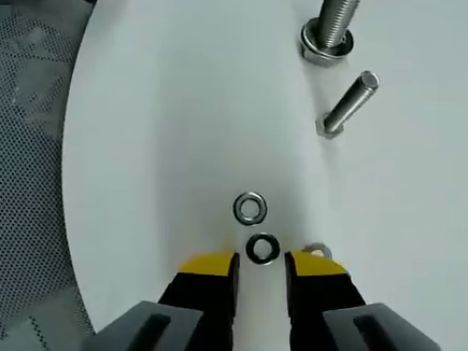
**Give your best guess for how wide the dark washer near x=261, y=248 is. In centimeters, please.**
2.0 cm

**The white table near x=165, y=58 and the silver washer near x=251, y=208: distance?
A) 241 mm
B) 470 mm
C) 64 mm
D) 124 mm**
D

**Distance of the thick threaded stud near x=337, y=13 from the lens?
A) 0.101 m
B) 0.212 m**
A

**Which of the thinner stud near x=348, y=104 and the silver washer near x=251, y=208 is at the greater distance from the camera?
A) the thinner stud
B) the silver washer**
B

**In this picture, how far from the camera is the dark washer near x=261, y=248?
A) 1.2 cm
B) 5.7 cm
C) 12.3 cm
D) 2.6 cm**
C

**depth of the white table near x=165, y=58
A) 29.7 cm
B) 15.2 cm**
B

